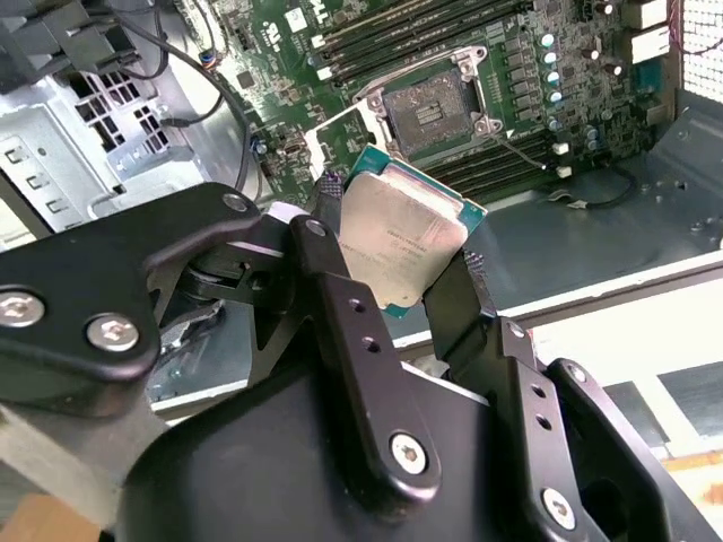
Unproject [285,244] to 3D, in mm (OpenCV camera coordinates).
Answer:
(-18, -6, 108)

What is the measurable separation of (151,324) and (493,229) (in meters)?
0.323

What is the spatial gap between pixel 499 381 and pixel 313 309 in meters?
0.044

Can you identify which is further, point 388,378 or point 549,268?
point 549,268

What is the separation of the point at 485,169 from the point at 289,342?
0.313m

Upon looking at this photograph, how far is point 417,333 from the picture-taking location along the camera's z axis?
0.897 feet

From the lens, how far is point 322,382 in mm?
75

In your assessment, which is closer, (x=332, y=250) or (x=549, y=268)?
(x=332, y=250)

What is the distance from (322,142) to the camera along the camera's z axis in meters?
0.360

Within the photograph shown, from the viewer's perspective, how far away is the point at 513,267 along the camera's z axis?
1.008 feet

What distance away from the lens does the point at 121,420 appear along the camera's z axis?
0.063m

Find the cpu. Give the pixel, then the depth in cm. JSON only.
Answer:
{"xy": [398, 239], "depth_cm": 14.5}

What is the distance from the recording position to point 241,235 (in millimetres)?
100

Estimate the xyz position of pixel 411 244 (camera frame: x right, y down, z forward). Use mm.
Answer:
(17, -8, 146)

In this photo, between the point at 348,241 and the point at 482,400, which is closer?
the point at 482,400

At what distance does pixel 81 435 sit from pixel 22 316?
18 mm

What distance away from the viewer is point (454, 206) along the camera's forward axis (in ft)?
0.464

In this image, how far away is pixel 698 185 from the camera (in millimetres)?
267
